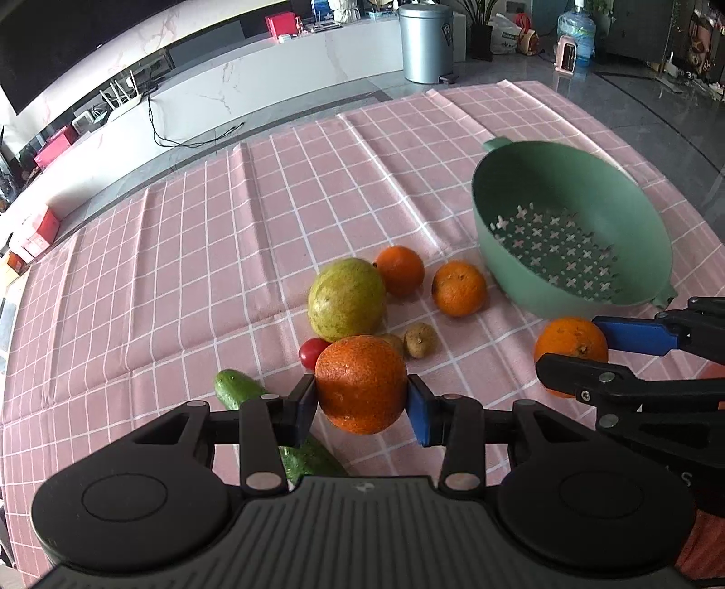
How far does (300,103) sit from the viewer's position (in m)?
1.340

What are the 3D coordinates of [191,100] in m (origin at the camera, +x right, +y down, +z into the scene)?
(-0.780, -0.915, 1.184)

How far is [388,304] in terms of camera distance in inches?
11.60

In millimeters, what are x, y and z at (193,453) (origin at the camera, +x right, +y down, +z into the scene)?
(-40, 35, 66)

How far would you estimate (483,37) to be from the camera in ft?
4.526

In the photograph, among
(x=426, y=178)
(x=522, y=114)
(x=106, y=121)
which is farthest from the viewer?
(x=106, y=121)

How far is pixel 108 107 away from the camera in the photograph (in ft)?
3.641

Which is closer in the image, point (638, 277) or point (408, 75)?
point (638, 277)

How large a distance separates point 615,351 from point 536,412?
0.766 ft

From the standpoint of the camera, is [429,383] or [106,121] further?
[106,121]

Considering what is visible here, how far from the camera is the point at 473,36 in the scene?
4.520 feet

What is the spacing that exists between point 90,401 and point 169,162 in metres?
1.361

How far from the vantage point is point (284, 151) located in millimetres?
441

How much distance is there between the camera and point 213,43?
1.188m

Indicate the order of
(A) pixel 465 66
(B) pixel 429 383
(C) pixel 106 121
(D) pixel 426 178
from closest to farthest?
(B) pixel 429 383 < (D) pixel 426 178 < (C) pixel 106 121 < (A) pixel 465 66

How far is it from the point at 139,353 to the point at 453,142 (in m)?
0.459

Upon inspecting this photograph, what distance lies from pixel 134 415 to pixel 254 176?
0.332 m

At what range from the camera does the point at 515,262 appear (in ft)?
0.674

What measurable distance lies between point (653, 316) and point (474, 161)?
28.1 cm

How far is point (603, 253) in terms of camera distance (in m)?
0.290

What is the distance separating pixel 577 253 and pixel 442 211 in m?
0.152

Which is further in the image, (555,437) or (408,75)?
(408,75)

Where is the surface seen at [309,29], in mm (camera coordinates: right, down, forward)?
(-257, -1291, 1192)
